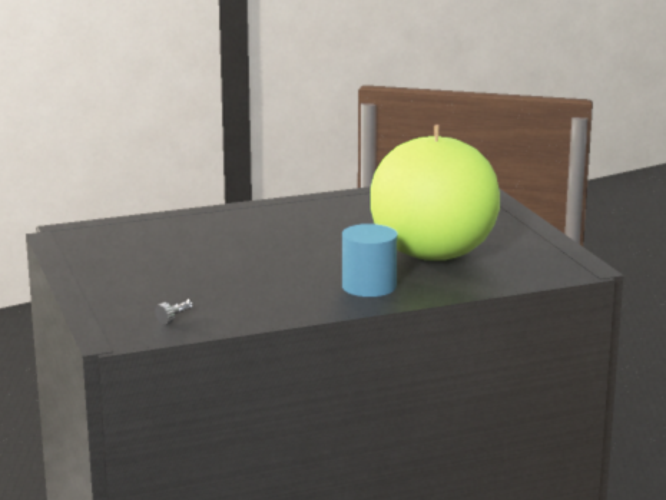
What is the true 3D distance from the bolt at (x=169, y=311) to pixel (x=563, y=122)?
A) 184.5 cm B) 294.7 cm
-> A) 184.5 cm
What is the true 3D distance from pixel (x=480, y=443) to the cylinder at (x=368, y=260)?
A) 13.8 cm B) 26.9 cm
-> A) 13.8 cm
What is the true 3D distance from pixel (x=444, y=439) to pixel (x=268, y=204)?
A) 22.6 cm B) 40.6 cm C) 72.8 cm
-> A) 22.6 cm
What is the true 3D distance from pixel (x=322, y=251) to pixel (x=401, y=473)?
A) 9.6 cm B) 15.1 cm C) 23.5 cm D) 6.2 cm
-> B) 15.1 cm
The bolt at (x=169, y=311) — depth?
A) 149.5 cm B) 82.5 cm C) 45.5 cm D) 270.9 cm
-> B) 82.5 cm
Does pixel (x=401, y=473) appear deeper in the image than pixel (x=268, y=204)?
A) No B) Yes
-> A) No
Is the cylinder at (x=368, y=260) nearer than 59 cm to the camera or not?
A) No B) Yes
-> A) No
